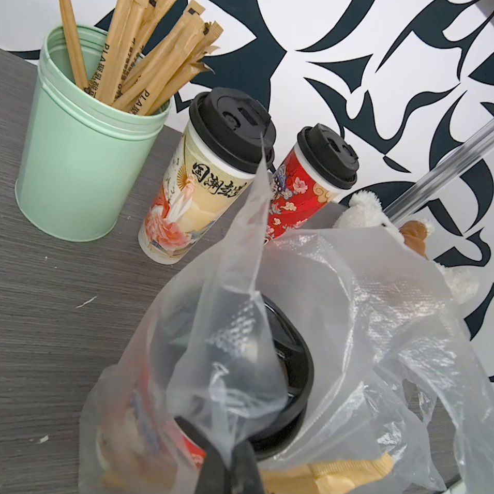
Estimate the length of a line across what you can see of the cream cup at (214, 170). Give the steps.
Physical size ≈ 18.0 cm
Edges: (178, 260), (246, 95)
Size in the image = sqrt((246 - 178)^2 + (260 - 95)^2) = 178 px
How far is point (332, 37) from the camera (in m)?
0.546
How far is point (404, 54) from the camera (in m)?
0.588
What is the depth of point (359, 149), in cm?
73.2
